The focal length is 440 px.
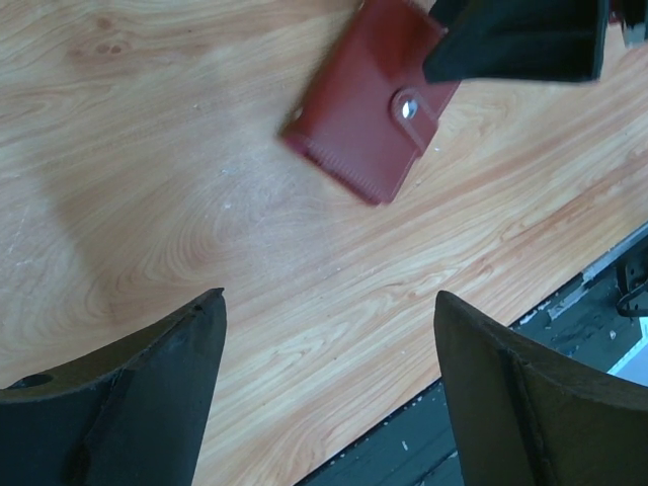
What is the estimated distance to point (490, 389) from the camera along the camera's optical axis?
9.5 centimetres

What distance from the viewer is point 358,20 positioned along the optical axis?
240 mm

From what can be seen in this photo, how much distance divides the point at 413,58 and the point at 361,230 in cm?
10.5

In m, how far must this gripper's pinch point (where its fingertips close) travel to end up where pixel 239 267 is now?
0.105

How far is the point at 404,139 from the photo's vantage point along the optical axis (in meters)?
0.260

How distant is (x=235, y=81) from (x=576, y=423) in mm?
215

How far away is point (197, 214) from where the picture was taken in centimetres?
22.8

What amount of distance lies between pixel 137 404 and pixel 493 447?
0.074 meters

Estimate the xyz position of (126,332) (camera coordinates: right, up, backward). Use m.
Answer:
(-0.099, -0.045, -0.220)

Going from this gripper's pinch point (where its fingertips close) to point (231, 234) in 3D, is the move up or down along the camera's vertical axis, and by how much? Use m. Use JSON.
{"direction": "up", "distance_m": 0.024}

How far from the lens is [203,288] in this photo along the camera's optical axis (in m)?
0.235

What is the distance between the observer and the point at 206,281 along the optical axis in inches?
9.26

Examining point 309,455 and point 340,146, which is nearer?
point 340,146

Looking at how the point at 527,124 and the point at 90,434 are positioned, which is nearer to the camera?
the point at 90,434

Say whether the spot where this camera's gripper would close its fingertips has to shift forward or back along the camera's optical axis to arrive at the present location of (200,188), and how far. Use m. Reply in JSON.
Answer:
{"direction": "forward", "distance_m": 0.078}

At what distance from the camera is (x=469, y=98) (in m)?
0.302

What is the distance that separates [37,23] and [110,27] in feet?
0.092

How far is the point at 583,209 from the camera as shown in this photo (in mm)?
381

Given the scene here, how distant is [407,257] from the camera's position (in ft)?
0.973

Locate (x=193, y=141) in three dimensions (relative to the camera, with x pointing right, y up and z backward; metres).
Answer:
(-0.066, 0.051, -0.222)

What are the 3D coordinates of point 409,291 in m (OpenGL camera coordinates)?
(0.059, -0.033, -0.301)

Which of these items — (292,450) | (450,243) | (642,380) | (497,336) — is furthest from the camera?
(642,380)

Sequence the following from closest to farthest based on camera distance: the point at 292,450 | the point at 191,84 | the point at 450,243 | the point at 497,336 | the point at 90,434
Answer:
the point at 90,434 < the point at 497,336 < the point at 191,84 < the point at 292,450 < the point at 450,243

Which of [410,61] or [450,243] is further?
[450,243]

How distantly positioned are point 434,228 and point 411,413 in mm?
136

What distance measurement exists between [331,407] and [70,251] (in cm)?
17.9

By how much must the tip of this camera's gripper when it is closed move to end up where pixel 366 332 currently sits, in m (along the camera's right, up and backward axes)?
(0.026, -0.040, -0.140)
